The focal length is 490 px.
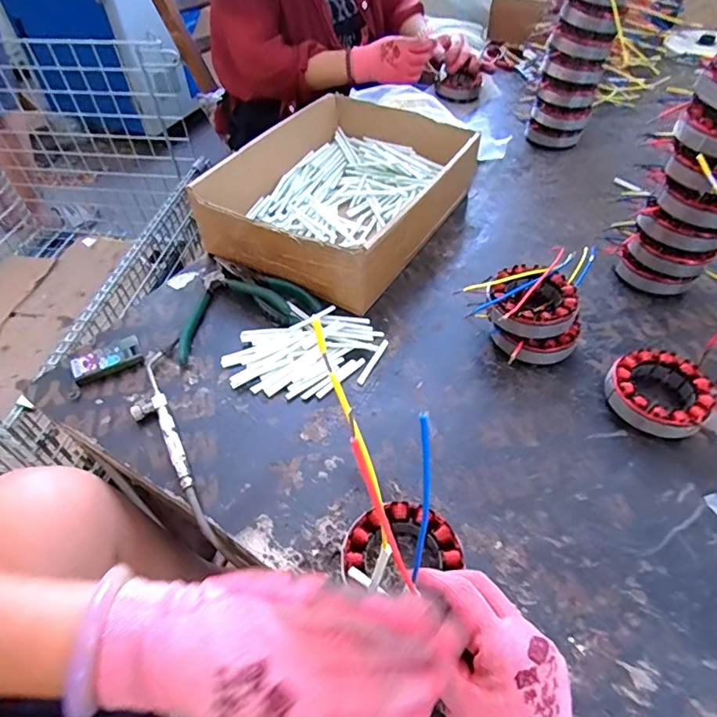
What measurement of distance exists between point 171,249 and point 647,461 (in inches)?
39.68

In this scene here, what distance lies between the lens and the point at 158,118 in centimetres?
115.8

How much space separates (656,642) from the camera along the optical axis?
0.34 meters

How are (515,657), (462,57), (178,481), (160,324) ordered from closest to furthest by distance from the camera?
(515,657)
(178,481)
(160,324)
(462,57)

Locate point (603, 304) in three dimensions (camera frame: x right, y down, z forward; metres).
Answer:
(0.283, -0.063, 0.562)

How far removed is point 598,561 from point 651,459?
4.51 inches

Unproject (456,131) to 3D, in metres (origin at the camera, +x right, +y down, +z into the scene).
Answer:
(0.136, -0.315, 0.675)

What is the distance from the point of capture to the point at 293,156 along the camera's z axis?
695 millimetres

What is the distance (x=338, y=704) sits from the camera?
0.21m

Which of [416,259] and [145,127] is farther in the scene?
[145,127]

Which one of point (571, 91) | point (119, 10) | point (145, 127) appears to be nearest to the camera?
point (571, 91)

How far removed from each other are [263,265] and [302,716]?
46.0cm

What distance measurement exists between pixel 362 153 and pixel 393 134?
5.8cm

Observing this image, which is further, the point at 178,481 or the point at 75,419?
the point at 75,419

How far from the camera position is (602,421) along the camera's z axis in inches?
17.95

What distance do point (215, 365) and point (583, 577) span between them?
380 millimetres

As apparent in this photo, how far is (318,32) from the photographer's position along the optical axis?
980 millimetres

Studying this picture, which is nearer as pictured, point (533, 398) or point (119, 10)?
point (533, 398)

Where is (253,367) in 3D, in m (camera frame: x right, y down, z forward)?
(-0.107, 0.009, 0.496)

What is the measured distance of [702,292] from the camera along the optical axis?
1.874ft

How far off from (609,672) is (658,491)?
154mm

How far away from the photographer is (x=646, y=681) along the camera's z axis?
0.32 m

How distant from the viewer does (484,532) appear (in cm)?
39.0
